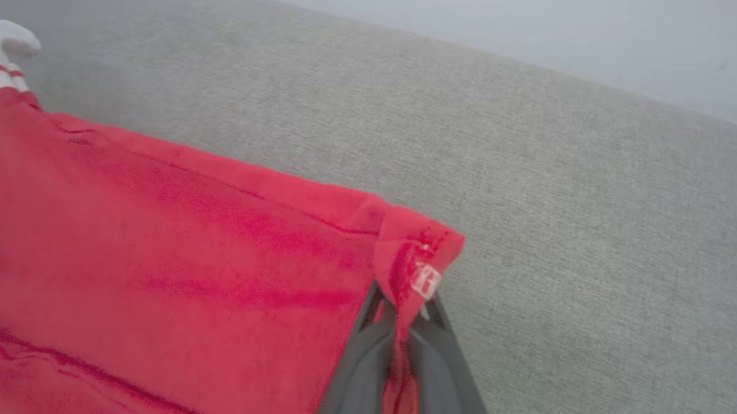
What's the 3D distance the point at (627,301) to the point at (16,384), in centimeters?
31.8
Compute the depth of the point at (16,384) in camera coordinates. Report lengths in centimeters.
16.8
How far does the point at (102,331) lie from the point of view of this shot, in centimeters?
18.1
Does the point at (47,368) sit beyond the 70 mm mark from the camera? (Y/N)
Y
